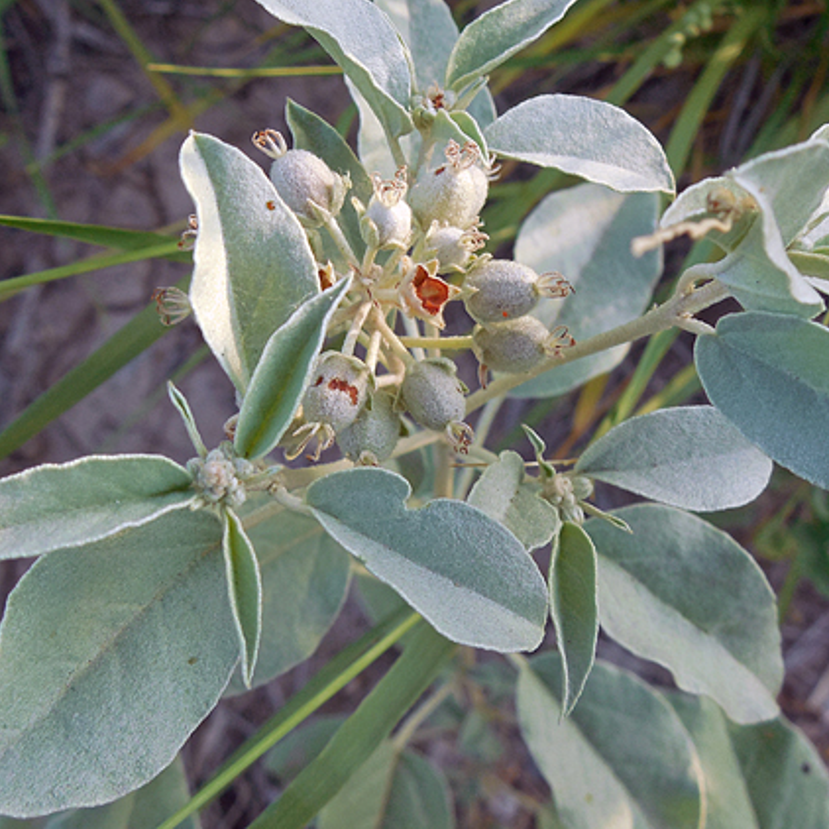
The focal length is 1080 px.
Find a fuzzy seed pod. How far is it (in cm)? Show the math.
Pixel: (299, 175)
Edges: (256, 134), (336, 209)
Size in pixels = √((336 - 256)² + (209 - 134)²) = 110 px
True size ≈ 1.2 cm
Depth = focal length × true size / size in pixels = 1080 × 1.2 / 110 = 11.8 cm
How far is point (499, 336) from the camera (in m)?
0.12
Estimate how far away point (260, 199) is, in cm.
11.0
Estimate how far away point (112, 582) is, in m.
0.11
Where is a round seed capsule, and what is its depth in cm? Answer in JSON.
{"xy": [336, 391], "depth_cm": 11.1}
